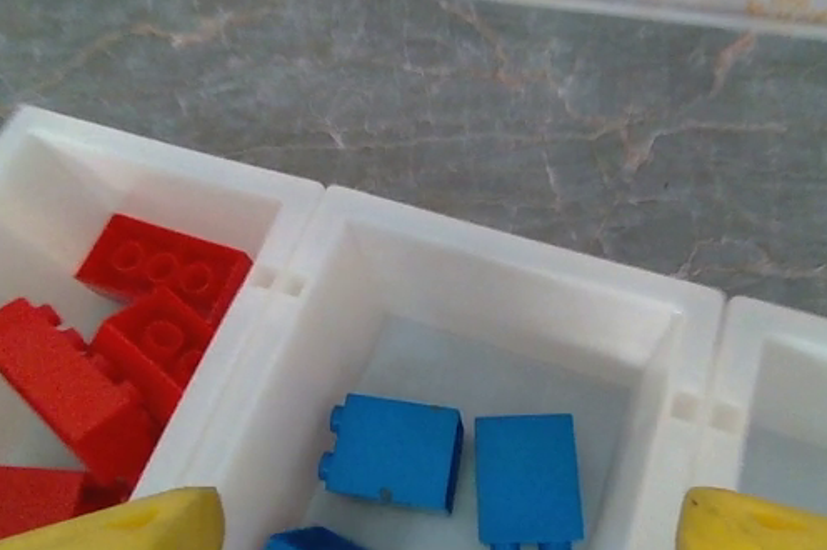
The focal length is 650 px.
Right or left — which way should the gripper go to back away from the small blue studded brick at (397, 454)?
Right
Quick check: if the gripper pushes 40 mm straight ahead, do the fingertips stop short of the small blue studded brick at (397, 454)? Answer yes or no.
Yes
